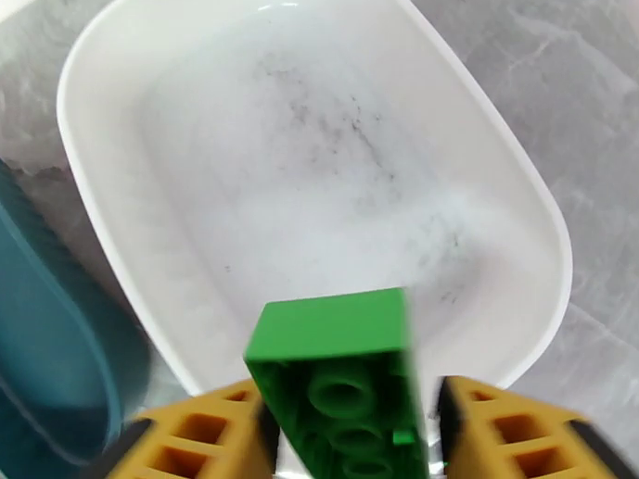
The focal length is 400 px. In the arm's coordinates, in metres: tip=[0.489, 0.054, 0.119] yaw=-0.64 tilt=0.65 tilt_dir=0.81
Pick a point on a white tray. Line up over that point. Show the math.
White tray: pixel (106, 73)
Spot straight below the gripper: (365, 394)
Gap right in the picture ≈ -0.126 m
Gap up in the picture ≈ 0.126 m
Picture right, in the arm's axes = (cos(yaw), sin(yaw)) = (cos(-0.64), sin(-0.64)) = (0.802, -0.597)
Picture up, in the arm's axes = (-sin(yaw), cos(yaw)) = (0.597, 0.802)
Move = gap right * picture right + gap up * picture up = -0.126 * (0.802, -0.597) + 0.126 * (0.597, 0.802) = (-0.026, 0.176) m
Goal = tip + move = (0.489, 0.054) + (-0.026, 0.176) = (0.463, 0.230) m
Length of the move = sqrt((-0.026)^2 + 0.176^2) = 0.178 m
Lined up already (within 0.02 m)? 0.178 >= 0.02, so no
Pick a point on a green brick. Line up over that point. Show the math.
Green brick: pixel (332, 351)
Spot straight below the gripper: (365, 394)
Gap right in the picture ≈ -0.009 m
Gap up in the picture ≈ 0.017 m
Picture right, in the arm's axes = (cos(yaw), sin(yaw)) = (cos(-0.64), sin(-0.64)) = (0.802, -0.597)
Picture up, in the arm's axes = (-sin(yaw), cos(yaw)) = (0.597, 0.802)
Move = gap right * picture right + gap up * picture up = -0.009 * (0.802, -0.597) + 0.017 * (0.597, 0.802) = (0.003, 0.019) m
Goal = tip + move = (0.489, 0.054) + (0.003, 0.019) = (0.492, 0.073) m
Length of the move = sqrt(0.003^2 + 0.019^2) = 0.019 m
Lined up already (within 0.02 m)? 0.019 < 0.02, so yes
